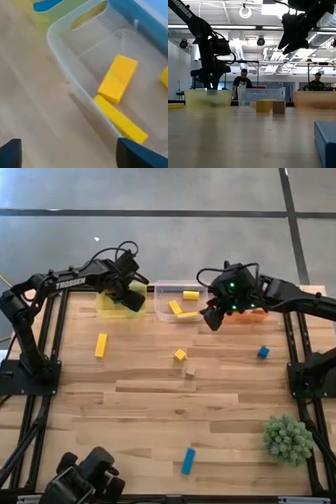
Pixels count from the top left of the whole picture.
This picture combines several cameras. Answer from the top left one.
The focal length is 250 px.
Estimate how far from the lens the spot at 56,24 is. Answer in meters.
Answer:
It's 0.380 meters away.
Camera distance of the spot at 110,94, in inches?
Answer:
Approximately 12.7 inches.
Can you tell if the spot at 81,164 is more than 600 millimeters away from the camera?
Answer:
No.
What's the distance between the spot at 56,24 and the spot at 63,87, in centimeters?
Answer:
It comes to 9.7 centimeters.
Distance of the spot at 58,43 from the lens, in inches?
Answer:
It's about 15.4 inches away.
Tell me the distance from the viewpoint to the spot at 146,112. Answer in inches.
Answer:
Estimated at 13.0 inches.
